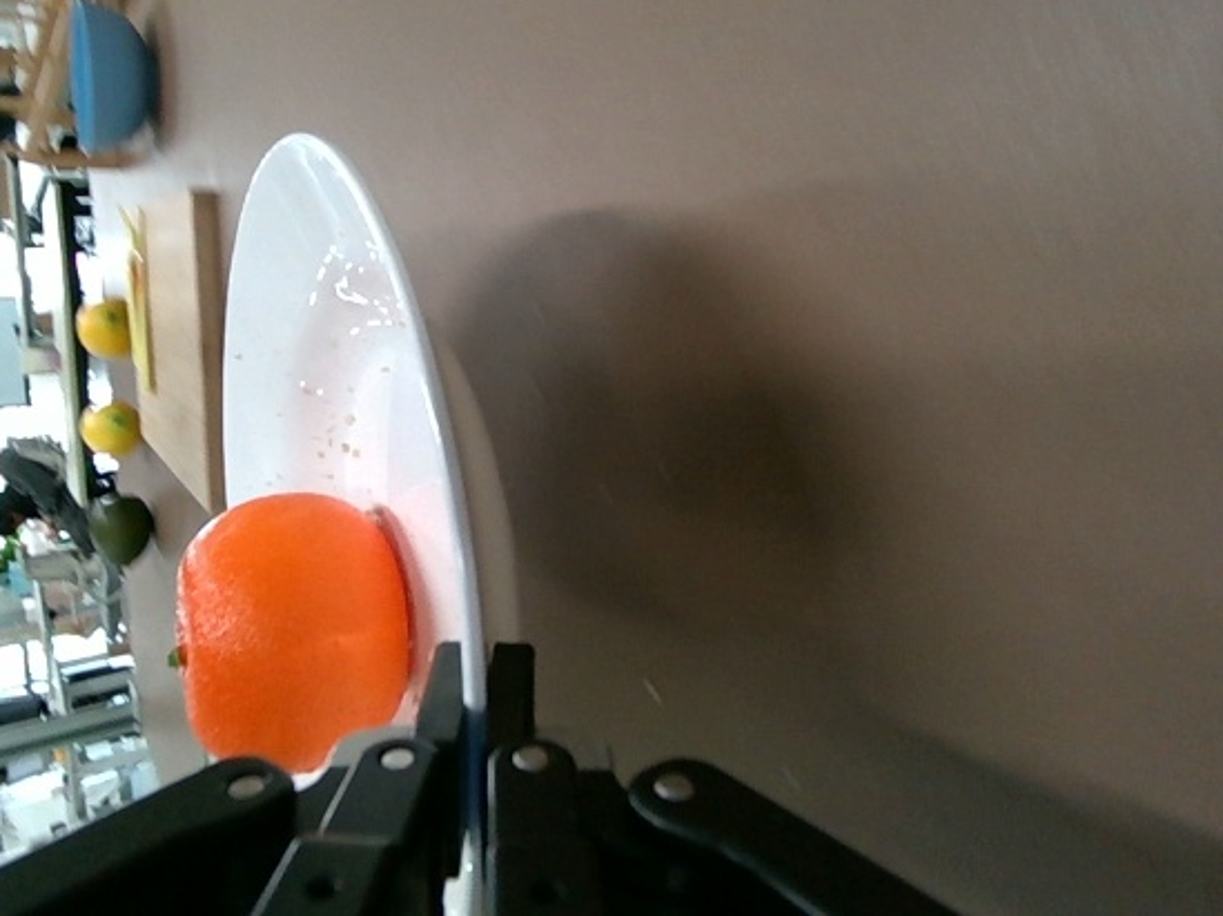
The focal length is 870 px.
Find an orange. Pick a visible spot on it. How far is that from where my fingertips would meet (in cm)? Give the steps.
Where the fingertips would meet: pixel (490, 698), depth: about 16.4 cm
Orange: pixel (290, 605), depth: about 21.3 cm
Ahead = object depth - fingertip depth = 21.3 - 16.4 = 4.9 cm
Right of the fingertips: about -5.3 cm
Down from the fingertips: about -0.5 cm
Distance = sqrt(ahead^2 + right^2 + down^2) = sqrt(4.9^2 + (-5.3)^2 + (-0.5)^2) = 7.2 cm
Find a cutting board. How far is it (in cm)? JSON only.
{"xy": [181, 415], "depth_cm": 70.3}
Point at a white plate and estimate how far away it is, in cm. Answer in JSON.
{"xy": [335, 404], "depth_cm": 27.4}
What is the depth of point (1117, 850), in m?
0.135
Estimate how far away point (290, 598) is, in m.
0.213
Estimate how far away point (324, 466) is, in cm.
28.5
